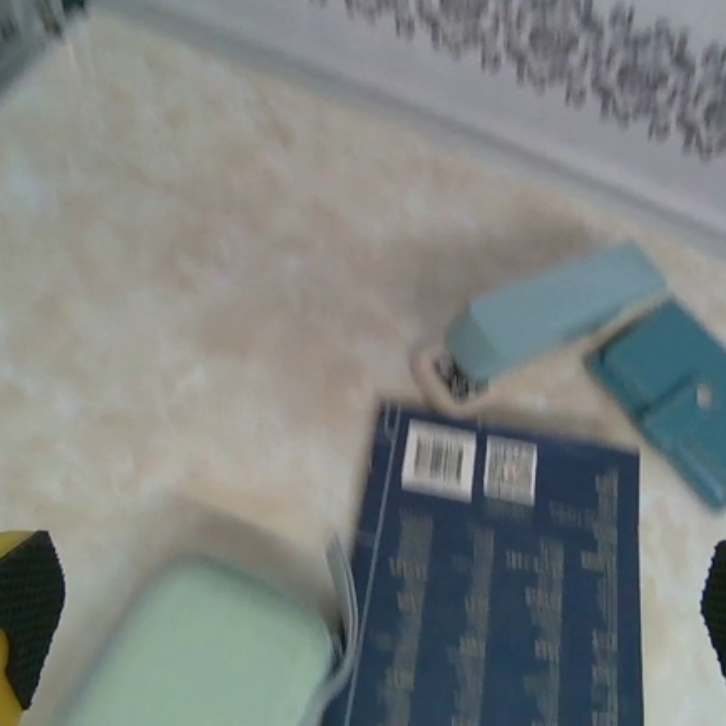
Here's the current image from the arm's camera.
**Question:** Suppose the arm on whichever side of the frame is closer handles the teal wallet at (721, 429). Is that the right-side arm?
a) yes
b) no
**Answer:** a

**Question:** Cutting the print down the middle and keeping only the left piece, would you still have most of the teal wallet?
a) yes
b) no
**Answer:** b

